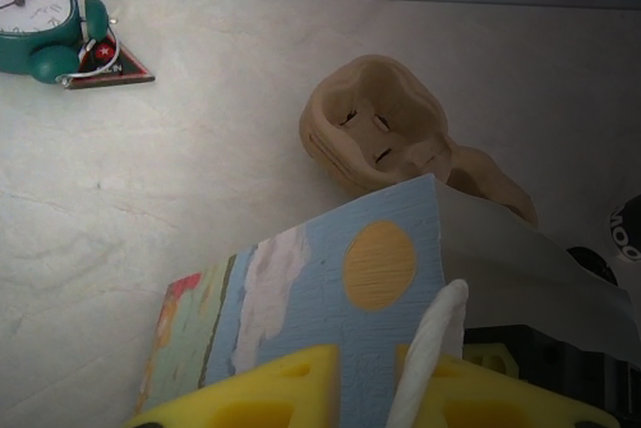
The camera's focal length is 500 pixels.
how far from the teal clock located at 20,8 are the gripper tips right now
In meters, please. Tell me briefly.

0.413 meters in a straight line.

